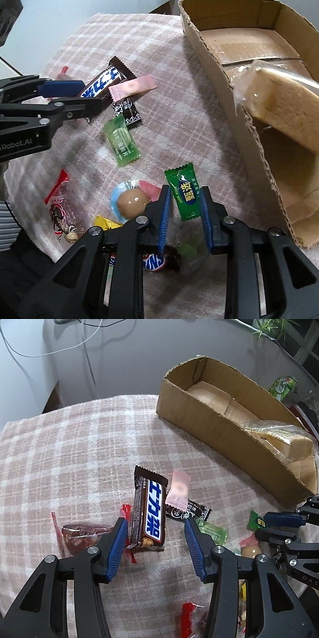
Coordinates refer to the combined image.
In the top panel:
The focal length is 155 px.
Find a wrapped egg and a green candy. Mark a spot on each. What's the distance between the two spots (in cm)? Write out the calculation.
Wrapped egg: pixel (132, 199), depth ≈ 11.9 cm
Green candy: pixel (186, 193), depth ≈ 12.5 cm
Difference across the image ≈ 4.5 cm
Depth difference = 12.5 - 11.9 = 0.6 cm
Distance = √(difference across the image² + depth difference²) = √(4.5² + 0.6²) = 4.5 cm
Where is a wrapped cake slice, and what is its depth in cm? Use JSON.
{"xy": [305, 118], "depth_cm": 6.2}
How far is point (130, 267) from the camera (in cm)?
4.5
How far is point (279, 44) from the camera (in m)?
0.151
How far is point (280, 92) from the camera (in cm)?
6.2
